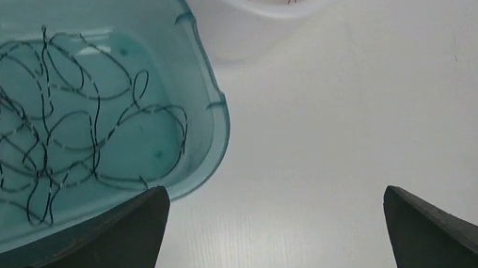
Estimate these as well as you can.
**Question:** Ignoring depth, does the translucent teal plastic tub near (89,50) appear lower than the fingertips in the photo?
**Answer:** Nope.

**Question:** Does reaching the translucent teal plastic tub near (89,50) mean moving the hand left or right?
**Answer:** Left!

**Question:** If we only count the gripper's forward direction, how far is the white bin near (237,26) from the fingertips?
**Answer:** Around 25.0 centimeters forward.

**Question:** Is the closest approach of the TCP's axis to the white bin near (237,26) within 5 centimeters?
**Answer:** Nope

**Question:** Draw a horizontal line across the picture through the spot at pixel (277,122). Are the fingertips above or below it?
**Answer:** The fingertips appear below the spot at pixel (277,122) in the picture.

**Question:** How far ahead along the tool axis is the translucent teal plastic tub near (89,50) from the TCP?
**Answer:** Approx. 27.2 centimeters.

